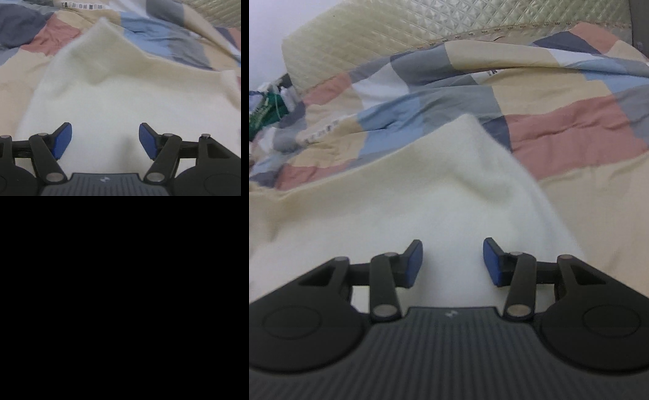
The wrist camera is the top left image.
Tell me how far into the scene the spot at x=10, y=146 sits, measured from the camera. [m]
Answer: From the viewpoint of this photo, the spot at x=10, y=146 is 0.077 metres away.
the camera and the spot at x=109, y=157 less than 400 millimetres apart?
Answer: Yes
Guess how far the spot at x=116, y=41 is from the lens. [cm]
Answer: The estimated depth of the spot at x=116, y=41 from the camera is 25.0 centimetres.
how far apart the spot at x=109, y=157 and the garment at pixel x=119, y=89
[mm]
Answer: The distance of the spot at x=109, y=157 from the garment at pixel x=119, y=89 is about 122 millimetres.
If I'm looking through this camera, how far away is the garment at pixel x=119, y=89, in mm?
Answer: From the lens, the garment at pixel x=119, y=89 is about 277 millimetres away.
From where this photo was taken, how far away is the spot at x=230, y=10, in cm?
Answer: Looking through the camera, the spot at x=230, y=10 is about 95.9 centimetres away.
